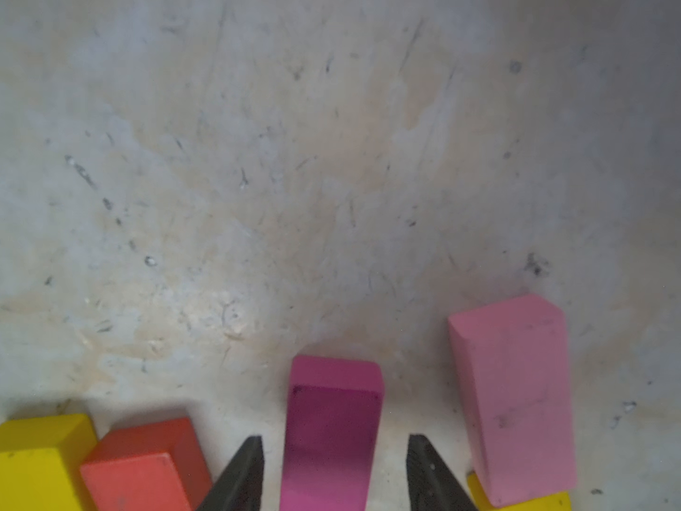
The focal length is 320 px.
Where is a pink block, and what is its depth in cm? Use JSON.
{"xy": [508, 339], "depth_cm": 8.7}
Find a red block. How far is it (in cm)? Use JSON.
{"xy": [144, 472], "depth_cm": 9.7}
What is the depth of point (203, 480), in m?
0.109
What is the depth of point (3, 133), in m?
0.082
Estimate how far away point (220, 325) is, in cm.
9.8
